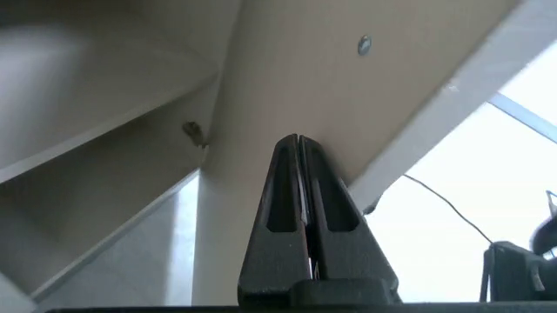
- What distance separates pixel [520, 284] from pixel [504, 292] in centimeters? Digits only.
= 2.2
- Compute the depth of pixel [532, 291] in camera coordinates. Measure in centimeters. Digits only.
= 33.6
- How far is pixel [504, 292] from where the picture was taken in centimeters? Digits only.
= 34.6
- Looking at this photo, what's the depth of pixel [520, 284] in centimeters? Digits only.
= 34.4
